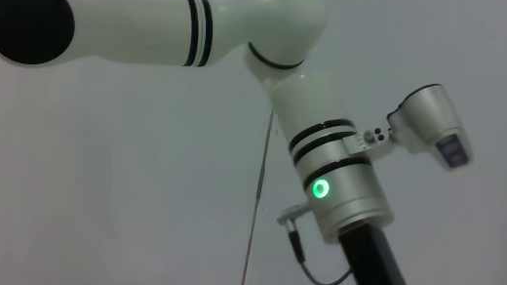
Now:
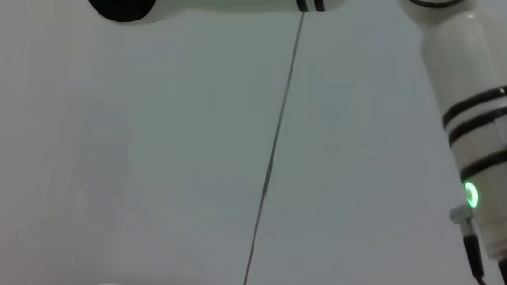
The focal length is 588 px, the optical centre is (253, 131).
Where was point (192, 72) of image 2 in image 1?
[179, 81]
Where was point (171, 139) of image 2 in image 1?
[160, 149]
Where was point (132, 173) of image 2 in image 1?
[122, 185]
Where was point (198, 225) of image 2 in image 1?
[191, 236]
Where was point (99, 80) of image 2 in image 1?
[86, 93]
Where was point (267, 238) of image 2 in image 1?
[262, 246]
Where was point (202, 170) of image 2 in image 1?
[193, 180]
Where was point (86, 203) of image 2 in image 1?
[77, 218]
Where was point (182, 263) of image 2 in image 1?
[177, 274]
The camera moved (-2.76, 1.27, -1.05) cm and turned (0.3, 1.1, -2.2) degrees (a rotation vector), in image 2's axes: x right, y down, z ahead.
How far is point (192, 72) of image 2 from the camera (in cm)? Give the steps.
In image 1: (179, 81)
Lens distortion: small
With the camera's turn undone = (179, 81) rotated by (-0.3, -1.1, 2.2) degrees = (169, 81)
Parallax in x = 169 − 192 = -23 px
Pixels from centre = 169 − 253 = -84 px
Depth = (focal length × move right − pixels from centre × move ahead) ÷ parallax = (588 × (-2.76) − (-84) × (-1.05)) ÷ (-23) = (-1622.88 − 88.2) ÷ (-23) = -1711.08 ÷ (-23) = 74.4 cm
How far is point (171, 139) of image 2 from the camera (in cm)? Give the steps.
In image 1: (160, 149)
Lens distortion: small
With the camera's turn undone = (160, 149) rotated by (-0.3, -1.1, 2.2) degrees = (148, 148)
Parallax in x = 148 − 171 = -23 px
Pixels from centre = 148 − 253 = -105 px
Depth = (focal length × move right − pixels from centre × move ahead) ÷ parallax = (588 × (-2.76) − (-105) × (-1.05)) ÷ (-23) = (-1622.88 − 110.25) ÷ (-23) = -1733.13 ÷ (-23) = 75.4 cm
